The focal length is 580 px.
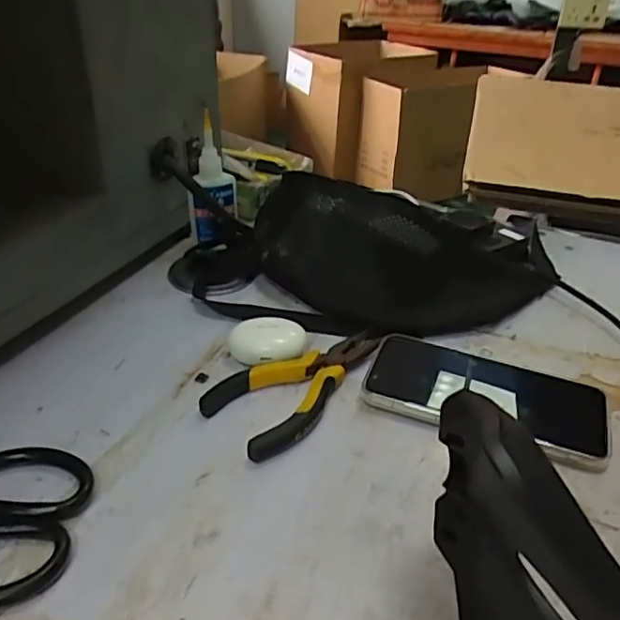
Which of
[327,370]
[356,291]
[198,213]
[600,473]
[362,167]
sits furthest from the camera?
[362,167]

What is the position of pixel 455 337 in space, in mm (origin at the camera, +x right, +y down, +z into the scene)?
(119, 22, 473)

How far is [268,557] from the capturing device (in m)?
0.309

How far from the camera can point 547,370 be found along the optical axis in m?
0.449

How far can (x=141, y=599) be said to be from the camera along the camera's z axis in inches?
11.27

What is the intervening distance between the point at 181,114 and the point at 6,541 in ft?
1.309

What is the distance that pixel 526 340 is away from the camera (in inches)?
18.76

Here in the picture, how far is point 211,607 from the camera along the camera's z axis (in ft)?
0.932

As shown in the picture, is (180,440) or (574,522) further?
(180,440)

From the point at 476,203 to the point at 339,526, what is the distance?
465 millimetres

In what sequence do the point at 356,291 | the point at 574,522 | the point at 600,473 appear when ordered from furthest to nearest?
1. the point at 356,291
2. the point at 600,473
3. the point at 574,522

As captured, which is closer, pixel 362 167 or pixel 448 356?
pixel 448 356

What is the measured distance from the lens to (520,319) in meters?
0.498

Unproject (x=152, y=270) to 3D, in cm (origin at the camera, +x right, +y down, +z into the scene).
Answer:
(-15.3, -3.8, 56.4)

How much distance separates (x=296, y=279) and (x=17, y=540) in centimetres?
28.7

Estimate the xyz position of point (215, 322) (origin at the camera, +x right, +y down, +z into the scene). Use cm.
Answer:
(-8.0, 1.0, 49.1)

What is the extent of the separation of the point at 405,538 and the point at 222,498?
0.108 m

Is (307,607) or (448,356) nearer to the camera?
(307,607)

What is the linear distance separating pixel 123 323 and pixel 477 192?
42.2cm

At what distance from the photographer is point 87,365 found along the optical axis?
0.445 meters

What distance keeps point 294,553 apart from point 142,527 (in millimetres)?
87

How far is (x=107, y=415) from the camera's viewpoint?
395mm

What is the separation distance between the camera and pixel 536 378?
42.0 centimetres
